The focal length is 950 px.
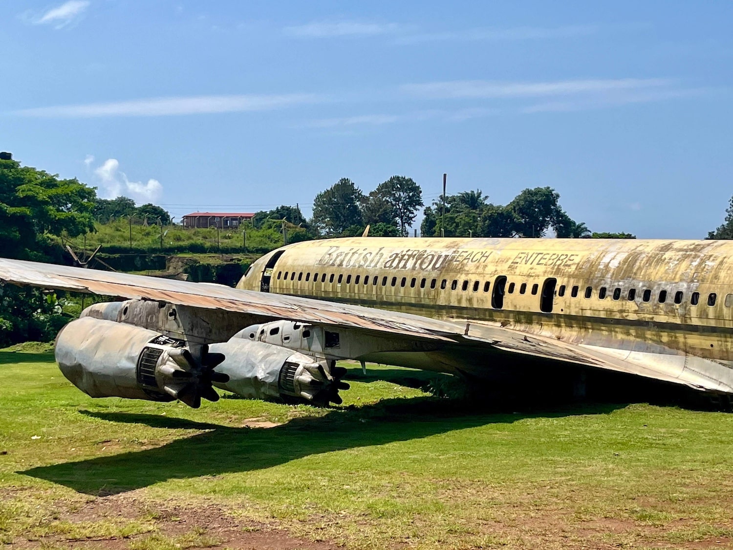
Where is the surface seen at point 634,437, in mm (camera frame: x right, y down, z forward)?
(4537, 2746, 16000)

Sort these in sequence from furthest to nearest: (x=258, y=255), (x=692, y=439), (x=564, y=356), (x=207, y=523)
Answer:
(x=258, y=255) > (x=564, y=356) > (x=692, y=439) > (x=207, y=523)

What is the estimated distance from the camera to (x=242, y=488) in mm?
12133

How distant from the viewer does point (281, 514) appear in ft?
35.2

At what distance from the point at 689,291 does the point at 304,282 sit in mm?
13307

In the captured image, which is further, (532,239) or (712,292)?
(532,239)

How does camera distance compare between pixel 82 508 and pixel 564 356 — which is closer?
pixel 82 508

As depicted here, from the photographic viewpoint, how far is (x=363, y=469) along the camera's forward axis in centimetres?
1329

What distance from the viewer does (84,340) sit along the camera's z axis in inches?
690

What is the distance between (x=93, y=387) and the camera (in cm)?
1694

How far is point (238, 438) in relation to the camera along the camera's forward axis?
16.5 meters

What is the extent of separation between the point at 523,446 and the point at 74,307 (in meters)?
37.1

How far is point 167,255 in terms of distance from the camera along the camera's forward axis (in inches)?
2717

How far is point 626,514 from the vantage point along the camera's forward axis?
34.1ft

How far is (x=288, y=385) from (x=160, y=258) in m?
51.5

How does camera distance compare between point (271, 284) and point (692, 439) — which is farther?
point (271, 284)

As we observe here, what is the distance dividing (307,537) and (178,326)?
663cm

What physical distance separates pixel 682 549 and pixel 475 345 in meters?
9.61

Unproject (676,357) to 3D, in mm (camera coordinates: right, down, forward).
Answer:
(6699, 1774, 20422)

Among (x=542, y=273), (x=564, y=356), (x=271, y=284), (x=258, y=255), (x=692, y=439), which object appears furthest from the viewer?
(x=258, y=255)

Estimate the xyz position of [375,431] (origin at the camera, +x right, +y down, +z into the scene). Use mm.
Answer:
(166, 2864, 17312)

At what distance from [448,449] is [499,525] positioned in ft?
16.4

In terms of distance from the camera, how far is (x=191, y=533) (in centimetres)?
1000
